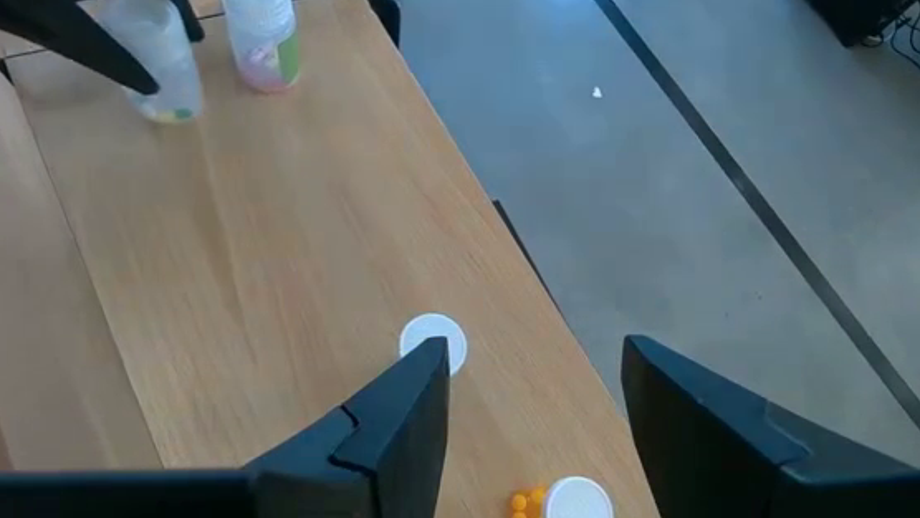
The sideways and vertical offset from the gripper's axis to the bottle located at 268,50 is 5.2 inches to the left and 2.5 inches up.
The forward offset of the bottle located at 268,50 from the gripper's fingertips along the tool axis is 8.4 inches.
